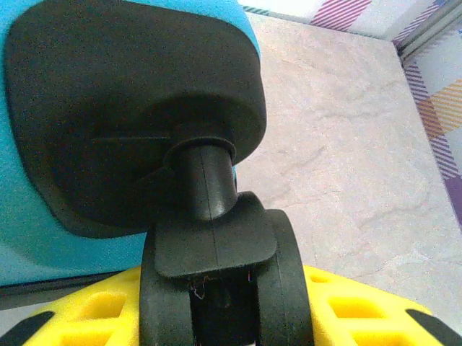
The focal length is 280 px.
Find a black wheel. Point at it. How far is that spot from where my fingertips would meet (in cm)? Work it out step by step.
Where the fingertips would meet: at (229, 281), depth ≈ 9.3 cm
Black wheel: at (284, 313), depth ≈ 6.3 cm
Forward = object depth - fingertip depth = 6.3 - 9.3 = -3.0 cm
Right of the fingertips ≈ 1.2 cm
Down from the fingertips ≈ -0.4 cm
Distance = √(forward² + right² + down²) = √((-3.0)² + 1.2² + (-0.4)²) = 3.3 cm
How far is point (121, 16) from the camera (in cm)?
6.5
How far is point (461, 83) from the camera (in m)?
0.531
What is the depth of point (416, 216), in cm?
44.2
